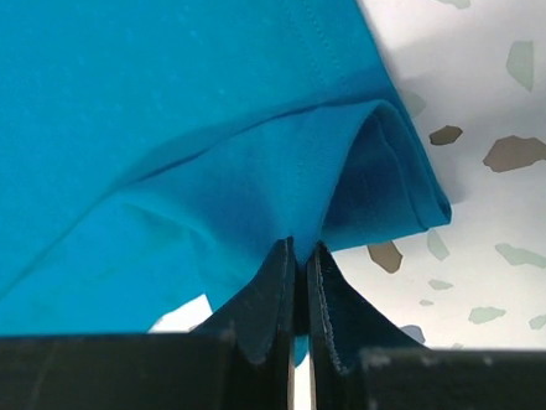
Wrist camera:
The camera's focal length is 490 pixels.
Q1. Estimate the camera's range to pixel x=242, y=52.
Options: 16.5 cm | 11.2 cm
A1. 16.5 cm

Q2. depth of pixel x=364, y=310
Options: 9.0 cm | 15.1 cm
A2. 9.0 cm

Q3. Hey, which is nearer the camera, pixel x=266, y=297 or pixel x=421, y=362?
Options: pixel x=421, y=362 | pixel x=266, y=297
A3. pixel x=421, y=362

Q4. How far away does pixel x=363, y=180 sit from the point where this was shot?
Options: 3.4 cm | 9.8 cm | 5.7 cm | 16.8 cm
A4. 16.8 cm

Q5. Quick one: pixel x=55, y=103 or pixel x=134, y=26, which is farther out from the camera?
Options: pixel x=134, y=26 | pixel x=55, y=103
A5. pixel x=55, y=103

